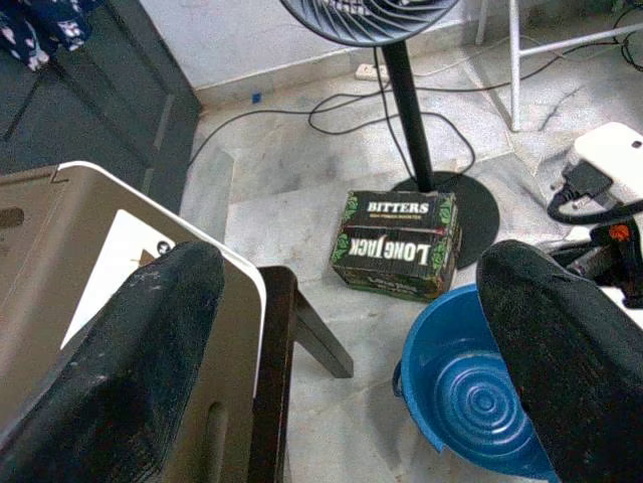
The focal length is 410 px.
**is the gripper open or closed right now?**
the gripper is open.

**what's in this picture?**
a gripper's two dark fingers reach over a tiled floor with a printed carton, a blue tub, a standing fan, some cables and a brown plastic container.

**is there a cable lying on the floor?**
yes, a dark cable is lying across the floor.

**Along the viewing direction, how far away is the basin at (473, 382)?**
around 757 millimeters

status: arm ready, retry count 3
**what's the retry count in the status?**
the retry count is 3.

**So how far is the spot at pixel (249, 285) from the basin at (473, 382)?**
around 568 millimeters

